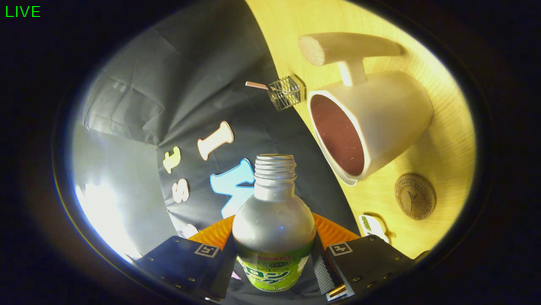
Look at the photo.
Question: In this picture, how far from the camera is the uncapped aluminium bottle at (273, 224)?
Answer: about 7.9 centimeters

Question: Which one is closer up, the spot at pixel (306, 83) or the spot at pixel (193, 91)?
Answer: the spot at pixel (306, 83)

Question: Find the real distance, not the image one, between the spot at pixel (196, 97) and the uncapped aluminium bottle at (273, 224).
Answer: about 100.2 centimeters

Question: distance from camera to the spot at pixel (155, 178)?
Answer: about 101.5 centimeters

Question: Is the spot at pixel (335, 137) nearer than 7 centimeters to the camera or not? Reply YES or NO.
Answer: NO

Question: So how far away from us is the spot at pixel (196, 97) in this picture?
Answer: about 74.8 centimeters

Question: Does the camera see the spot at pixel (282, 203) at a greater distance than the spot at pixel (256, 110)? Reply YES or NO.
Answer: NO

